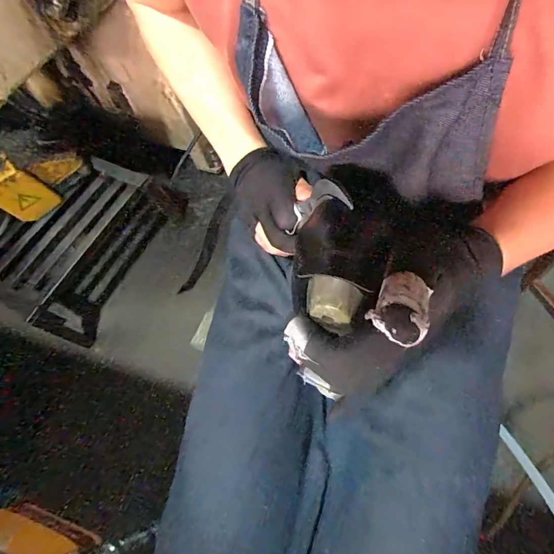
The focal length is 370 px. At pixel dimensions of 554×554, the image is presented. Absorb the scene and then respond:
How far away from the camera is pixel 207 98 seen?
39.7 centimetres

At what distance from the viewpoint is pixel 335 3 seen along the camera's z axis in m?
0.189

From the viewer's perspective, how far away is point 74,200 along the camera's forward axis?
106.7 centimetres

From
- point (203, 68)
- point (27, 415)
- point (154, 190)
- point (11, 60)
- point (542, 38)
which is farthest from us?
point (154, 190)

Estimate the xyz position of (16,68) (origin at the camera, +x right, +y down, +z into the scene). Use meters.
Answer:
(-0.452, -0.367, 0.639)

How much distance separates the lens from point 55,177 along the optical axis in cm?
100.3

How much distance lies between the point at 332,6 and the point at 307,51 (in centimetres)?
3.5

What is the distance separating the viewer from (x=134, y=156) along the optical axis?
117.6 cm

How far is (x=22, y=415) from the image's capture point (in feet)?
3.383

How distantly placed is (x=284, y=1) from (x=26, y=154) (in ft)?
3.306

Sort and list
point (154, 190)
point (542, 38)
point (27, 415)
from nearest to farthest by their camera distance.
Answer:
point (542, 38)
point (27, 415)
point (154, 190)

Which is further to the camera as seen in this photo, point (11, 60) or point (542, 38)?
point (11, 60)

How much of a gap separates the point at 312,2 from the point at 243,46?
0.210 ft

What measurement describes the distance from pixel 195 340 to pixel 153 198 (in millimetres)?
776

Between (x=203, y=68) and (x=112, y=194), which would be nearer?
(x=203, y=68)

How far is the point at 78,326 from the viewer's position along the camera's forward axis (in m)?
1.132

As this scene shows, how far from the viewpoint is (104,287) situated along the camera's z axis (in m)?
1.193

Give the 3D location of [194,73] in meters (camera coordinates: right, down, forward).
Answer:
(-0.090, -0.223, 0.383)

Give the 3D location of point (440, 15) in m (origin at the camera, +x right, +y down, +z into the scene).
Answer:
(0.088, -0.140, 0.173)

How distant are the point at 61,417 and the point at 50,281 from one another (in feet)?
1.242

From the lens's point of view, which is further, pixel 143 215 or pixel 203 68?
pixel 143 215

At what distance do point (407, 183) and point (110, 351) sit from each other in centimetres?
112.4

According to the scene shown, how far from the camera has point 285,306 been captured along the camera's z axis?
1.295 ft
